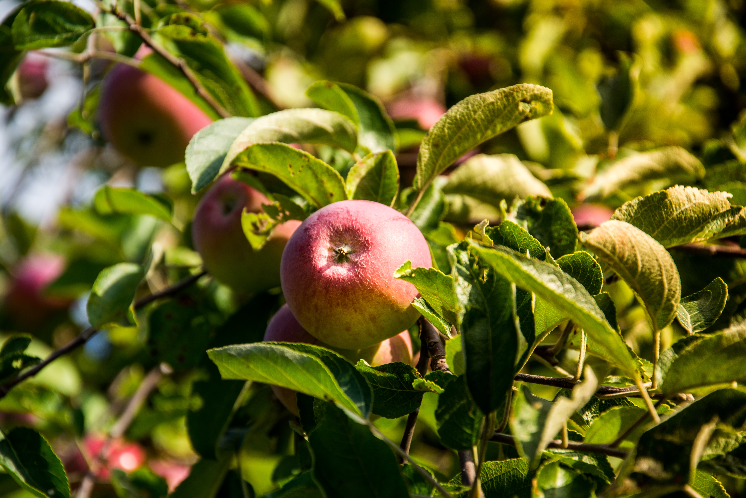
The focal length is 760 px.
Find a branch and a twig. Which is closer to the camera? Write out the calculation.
Branch: pixel (570, 446), depth: about 32.3 cm
Twig: pixel (415, 413), depth: about 36.3 cm
Comparison: 32.3 < 36.3
Closer: branch
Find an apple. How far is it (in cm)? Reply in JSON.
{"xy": [352, 273], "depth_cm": 35.7}
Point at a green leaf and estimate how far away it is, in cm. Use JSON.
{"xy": [488, 331], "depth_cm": 31.1}
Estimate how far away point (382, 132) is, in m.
0.472
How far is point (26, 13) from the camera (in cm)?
44.9
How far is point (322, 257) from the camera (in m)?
0.362
